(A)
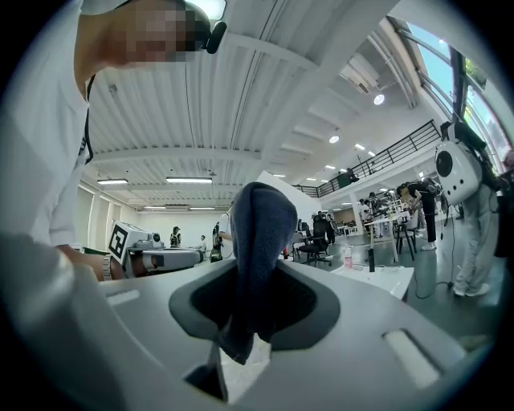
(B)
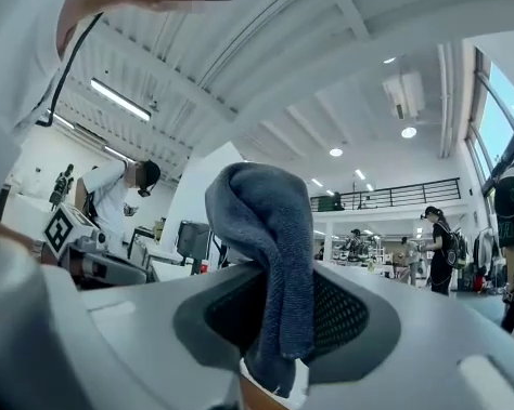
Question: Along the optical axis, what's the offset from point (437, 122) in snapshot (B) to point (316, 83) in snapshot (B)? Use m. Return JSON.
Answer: {"answer_m": -1.62}

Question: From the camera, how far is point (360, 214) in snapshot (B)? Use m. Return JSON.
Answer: {"answer_m": 5.61}

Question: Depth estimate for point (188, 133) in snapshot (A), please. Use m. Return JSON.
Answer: {"answer_m": 1.82}

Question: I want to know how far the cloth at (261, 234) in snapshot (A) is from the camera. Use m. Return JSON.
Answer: {"answer_m": 0.09}

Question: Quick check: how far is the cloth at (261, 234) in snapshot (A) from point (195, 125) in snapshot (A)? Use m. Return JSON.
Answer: {"answer_m": 2.29}

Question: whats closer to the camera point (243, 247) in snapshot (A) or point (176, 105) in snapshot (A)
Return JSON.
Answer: {"answer": "point (243, 247) in snapshot (A)"}

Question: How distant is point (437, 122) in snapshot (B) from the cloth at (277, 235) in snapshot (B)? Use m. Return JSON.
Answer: {"answer_m": 6.80}

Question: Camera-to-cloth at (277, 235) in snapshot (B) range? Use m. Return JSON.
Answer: {"answer_m": 0.09}

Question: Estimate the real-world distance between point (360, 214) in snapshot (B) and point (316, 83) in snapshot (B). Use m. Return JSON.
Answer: {"answer_m": 5.86}

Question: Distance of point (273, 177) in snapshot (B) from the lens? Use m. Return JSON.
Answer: {"answer_m": 0.10}

